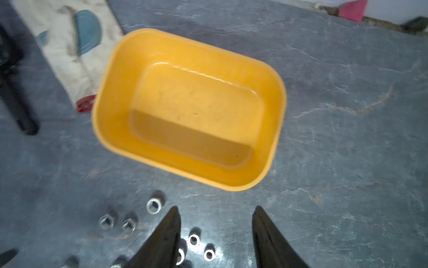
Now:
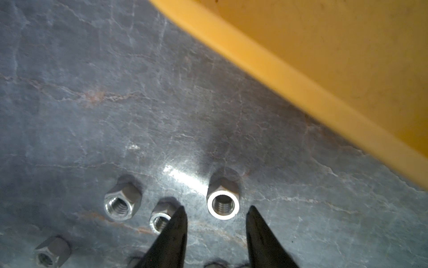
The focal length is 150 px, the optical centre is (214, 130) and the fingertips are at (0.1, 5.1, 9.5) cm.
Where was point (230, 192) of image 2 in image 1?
[156, 199]
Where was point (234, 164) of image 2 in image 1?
[158, 186]
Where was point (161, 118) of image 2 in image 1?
[124, 174]
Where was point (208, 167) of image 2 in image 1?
[147, 191]
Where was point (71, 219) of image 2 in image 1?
[80, 244]
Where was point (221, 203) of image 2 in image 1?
[153, 207]
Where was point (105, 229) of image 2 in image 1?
[99, 245]
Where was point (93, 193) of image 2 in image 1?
[93, 222]
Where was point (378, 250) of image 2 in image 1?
[233, 211]
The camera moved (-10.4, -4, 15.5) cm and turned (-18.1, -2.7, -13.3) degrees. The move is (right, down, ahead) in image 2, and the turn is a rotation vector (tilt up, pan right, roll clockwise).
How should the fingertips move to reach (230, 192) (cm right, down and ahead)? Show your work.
Match in image 1: (156, 199)
Lens distortion: small
Corrected for the turn = (156, 199) rotated by (18.1, 2.7, 13.3) degrees = (160, 134)
Shift in x = 160 - 230 = -70 px
Pixels from centre = 160 - 214 = -54 px
Depth = (focal length · move right - pixels from centre · move ahead) / shift = (150 · (-10.4) - (-54) · 15.5) / (-70) = (-1560 - (-837)) / (-70) = -723 / (-70) = 10.3 cm
Right of the camera ≈ 1.1 cm
Down from the camera ≈ 4.0 cm
From the fingertips = (right, down, depth) - fingertips = (1.1, 4.0, 10.3) - (0.1, 5.1, 9.5) = (1.0, -1.1, 0.8) cm
Between the fingers? maybe
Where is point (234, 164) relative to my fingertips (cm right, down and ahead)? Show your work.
Match in image 1: (158, 186)
Lens distortion: small
Corrected for the turn = (158, 186) rotated by (18.1, 2.7, 13.3) degrees = (163, 124)
Shift in x = 163 - 234 = -71 px
Pixels from centre = 163 - 214 = -51 px
Depth = (focal length · move right - pixels from centre · move ahead) / shift = (150 · (-10.4) - (-51) · 15.5) / (-71) = (-1560 - (-790.5)) / (-71) = -769.5 / (-71) = 10.8 cm
Right of the camera ≈ 1.4 cm
Down from the camera ≈ 2.2 cm
From the fingertips = (right, down, depth) - fingertips = (1.4, 2.2, 10.8) - (0.1, 5.1, 9.5) = (1.3, -2.9, 1.3) cm
Between the fingers? no
